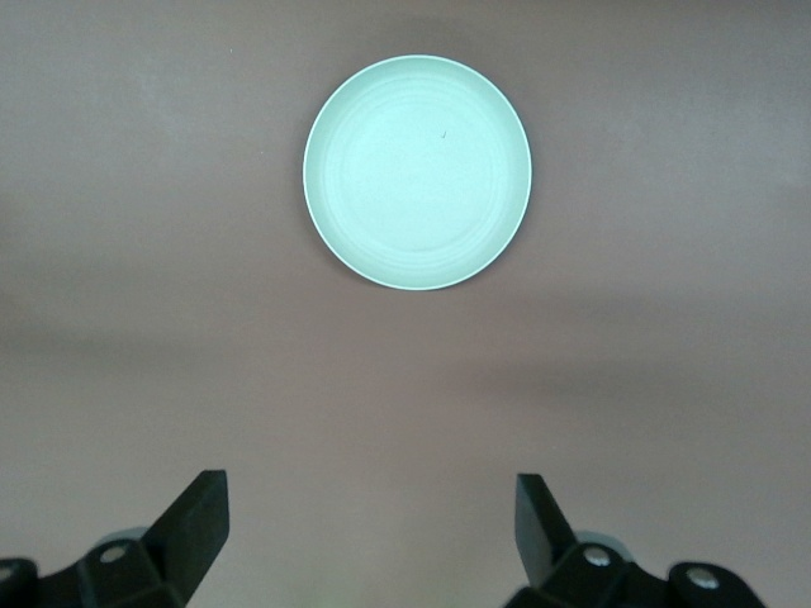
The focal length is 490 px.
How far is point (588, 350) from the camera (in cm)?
55.4
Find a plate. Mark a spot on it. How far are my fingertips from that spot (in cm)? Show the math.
Where the fingertips would meet: pixel (376, 484), depth ≈ 16.4 cm
Plate: pixel (418, 164), depth ≈ 50.2 cm
Ahead = object depth - fingertip depth = 50.2 - 16.4 = 33.8 cm
Right of the fingertips ≈ 2.1 cm
Down from the fingertips ≈ -20.5 cm
Total distance = sqrt(ahead^2 + right^2 + down^2) = sqrt(33.8^2 + 2.1^2 + (-20.5)^2) = 39.6 cm
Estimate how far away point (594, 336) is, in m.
0.550
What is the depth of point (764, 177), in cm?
51.0
